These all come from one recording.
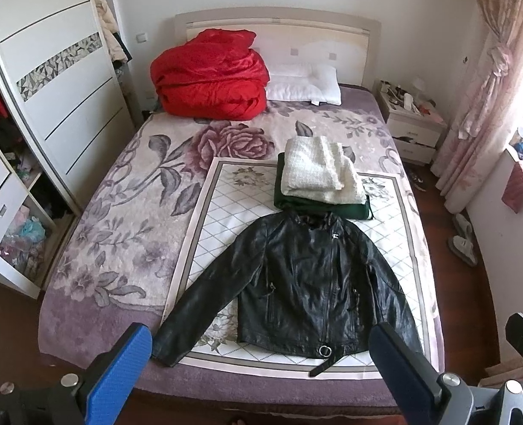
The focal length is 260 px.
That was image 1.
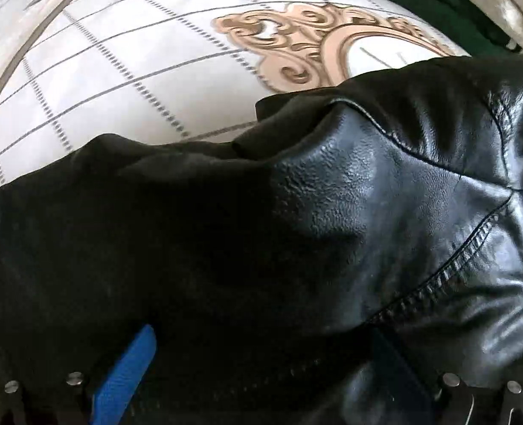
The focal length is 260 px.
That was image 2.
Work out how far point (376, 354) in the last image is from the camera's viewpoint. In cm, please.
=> 8.7 centimetres.
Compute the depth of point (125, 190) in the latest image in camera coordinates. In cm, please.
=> 9.3 centimetres.
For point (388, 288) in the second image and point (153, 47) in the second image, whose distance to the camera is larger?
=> Point (153, 47) in the second image.
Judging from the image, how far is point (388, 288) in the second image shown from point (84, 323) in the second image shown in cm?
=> 13.3 centimetres.
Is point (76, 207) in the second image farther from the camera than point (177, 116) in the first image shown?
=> No.
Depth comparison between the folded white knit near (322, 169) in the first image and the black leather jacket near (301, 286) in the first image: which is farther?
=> The folded white knit.
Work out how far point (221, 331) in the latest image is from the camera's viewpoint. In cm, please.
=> 9.2 centimetres.
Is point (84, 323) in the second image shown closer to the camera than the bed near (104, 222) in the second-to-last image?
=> Yes.
